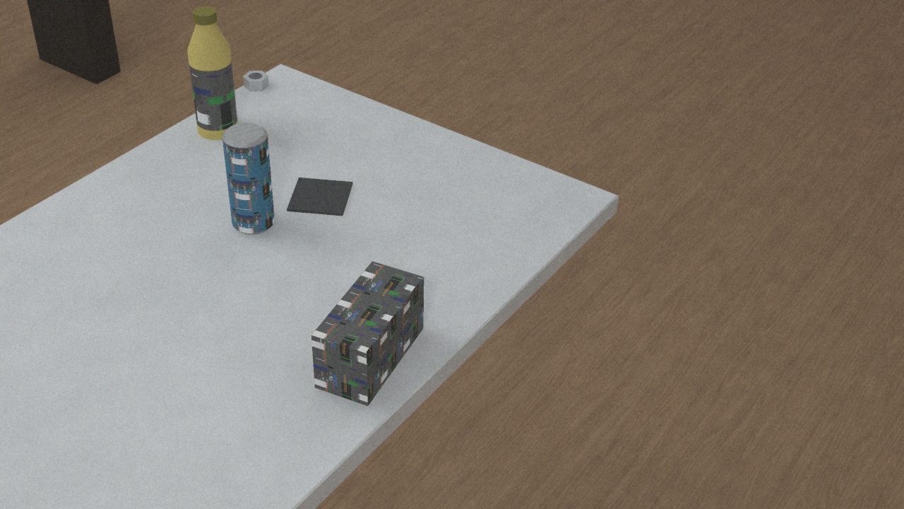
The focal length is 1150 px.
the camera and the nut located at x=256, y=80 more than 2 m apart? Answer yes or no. No.
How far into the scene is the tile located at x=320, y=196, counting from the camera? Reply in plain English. Along the camera's viewing axis, the tile located at x=320, y=196 is 1.49 m out.
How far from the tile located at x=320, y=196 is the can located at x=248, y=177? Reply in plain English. As the crow flies, the can located at x=248, y=177 to the tile located at x=320, y=196 is 0.14 m.
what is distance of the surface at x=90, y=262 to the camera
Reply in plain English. Seen from the camera, the surface at x=90, y=262 lies at a depth of 1.38 m.
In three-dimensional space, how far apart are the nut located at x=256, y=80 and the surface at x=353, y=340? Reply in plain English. The direct distance between the nut located at x=256, y=80 and the surface at x=353, y=340 works out to 0.66 m.
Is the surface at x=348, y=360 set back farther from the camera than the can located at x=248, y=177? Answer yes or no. No.
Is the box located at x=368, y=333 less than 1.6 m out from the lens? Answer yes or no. Yes.
